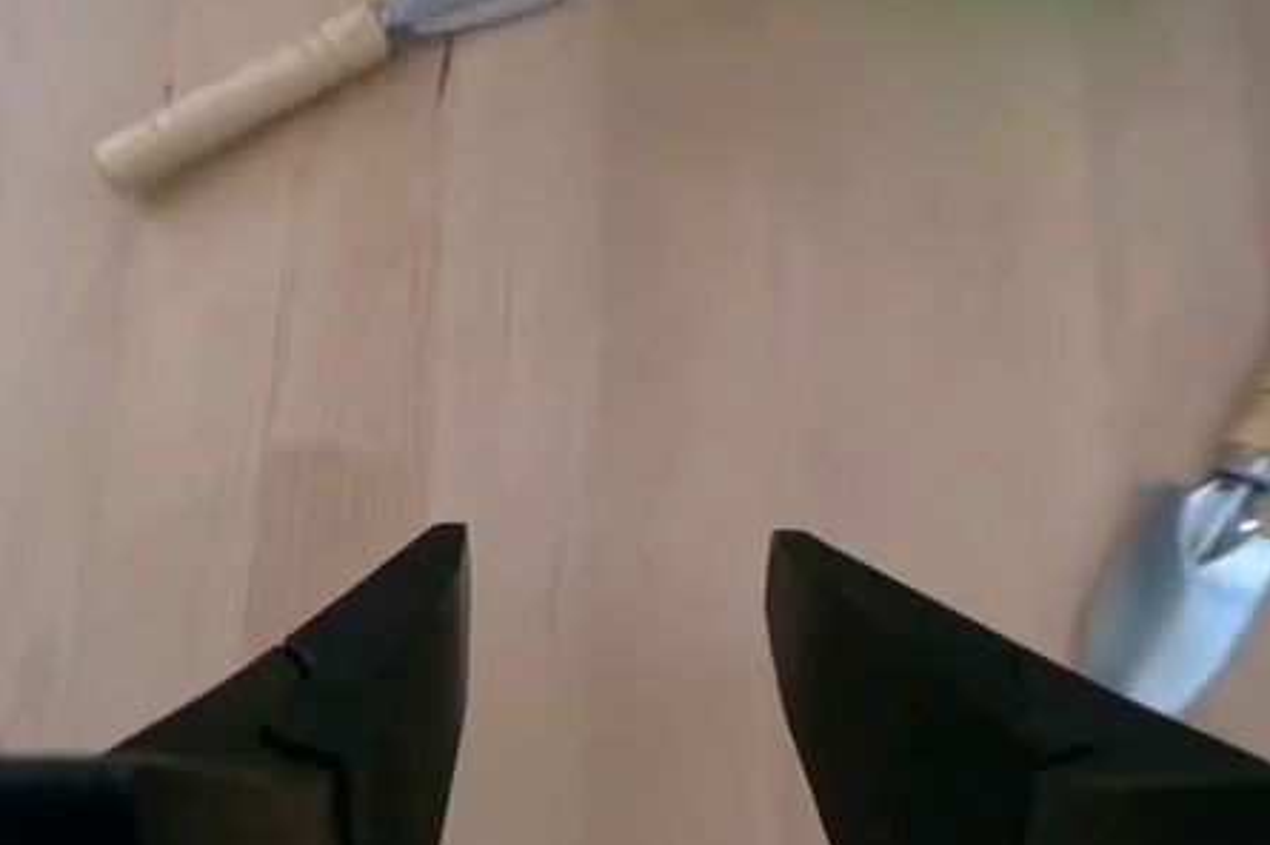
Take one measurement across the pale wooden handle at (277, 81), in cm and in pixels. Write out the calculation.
Actual span ≈ 9.2 cm
Edges: (108, 173), (381, 26)
Span in pixels = √((381 − 108)² + (173 − 26)²) = 310 px
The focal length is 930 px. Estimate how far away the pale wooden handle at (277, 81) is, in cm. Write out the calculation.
Depth = focal length × actual span ÷ span in pixels = 930 × 9.2 ÷ 310 = 27.6 cm
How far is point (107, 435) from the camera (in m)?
0.26
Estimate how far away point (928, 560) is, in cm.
24.4
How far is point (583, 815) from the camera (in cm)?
23.4
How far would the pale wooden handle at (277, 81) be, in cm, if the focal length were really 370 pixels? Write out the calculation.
Depth = focal length × actual span ÷ span in pixels = 370 × 9.2 ÷ 310 = 11.0 cm
